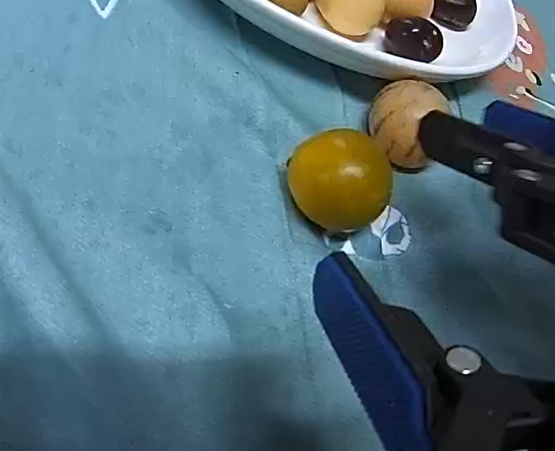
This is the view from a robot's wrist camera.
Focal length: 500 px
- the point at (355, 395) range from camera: 0.17 meters
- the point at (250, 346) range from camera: 0.17 meters
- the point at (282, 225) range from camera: 0.20 meters
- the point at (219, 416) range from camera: 0.16 meters
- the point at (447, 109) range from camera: 0.22 meters
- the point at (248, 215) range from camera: 0.19 meters
